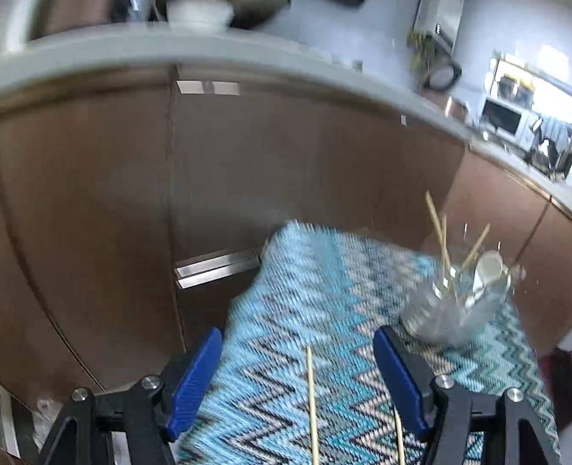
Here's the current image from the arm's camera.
The range from the camera to the white spoon at (490,270) is 31cm.
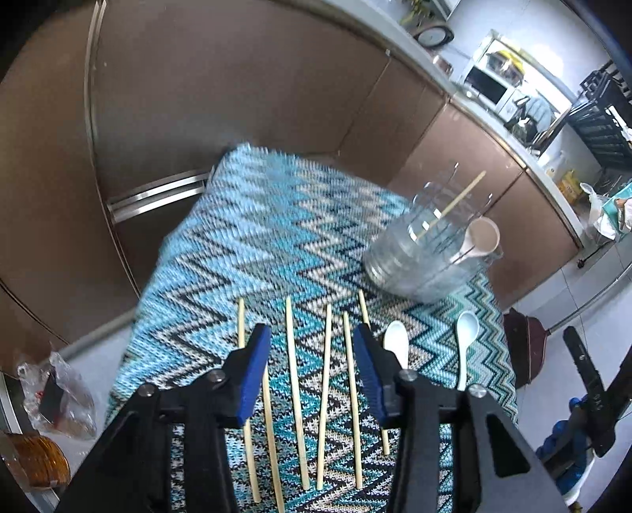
The range from the camera to the blue zigzag mat at (257,236) is 28cm.
